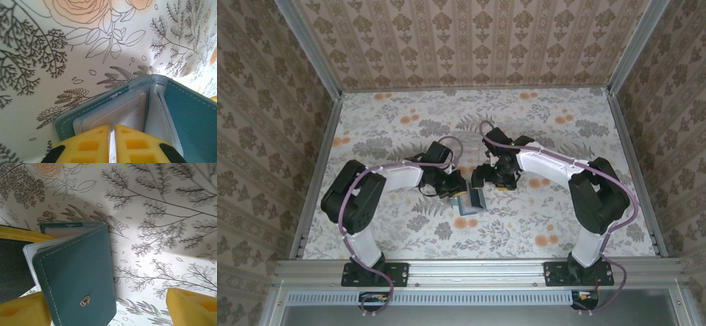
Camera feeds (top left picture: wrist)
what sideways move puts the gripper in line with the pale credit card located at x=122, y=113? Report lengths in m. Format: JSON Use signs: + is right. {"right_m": 0.007}
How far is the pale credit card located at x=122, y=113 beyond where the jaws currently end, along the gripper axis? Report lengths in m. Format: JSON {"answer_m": 0.006}
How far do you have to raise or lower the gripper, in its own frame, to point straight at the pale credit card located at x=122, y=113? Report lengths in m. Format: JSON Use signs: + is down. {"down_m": -0.009}
